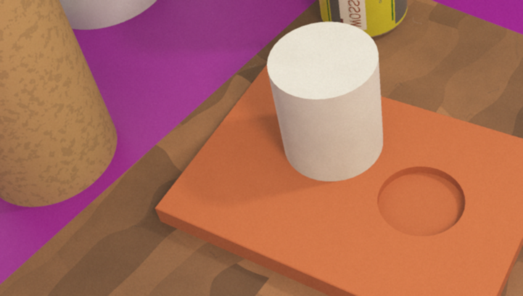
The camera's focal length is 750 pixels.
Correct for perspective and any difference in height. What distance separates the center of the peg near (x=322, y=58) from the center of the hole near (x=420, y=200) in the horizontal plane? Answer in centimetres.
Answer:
5.7 cm
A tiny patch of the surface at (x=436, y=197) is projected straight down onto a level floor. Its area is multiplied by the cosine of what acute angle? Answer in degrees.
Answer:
0°
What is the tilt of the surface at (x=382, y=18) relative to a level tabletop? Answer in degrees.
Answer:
90°
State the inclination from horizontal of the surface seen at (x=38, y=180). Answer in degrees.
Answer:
89°
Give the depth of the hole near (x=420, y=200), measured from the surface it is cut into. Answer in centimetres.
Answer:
0.5 cm
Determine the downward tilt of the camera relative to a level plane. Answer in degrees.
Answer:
49°
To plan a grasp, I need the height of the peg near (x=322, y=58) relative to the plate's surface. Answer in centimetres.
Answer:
5.9 cm
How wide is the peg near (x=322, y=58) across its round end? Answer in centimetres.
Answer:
5.1 cm
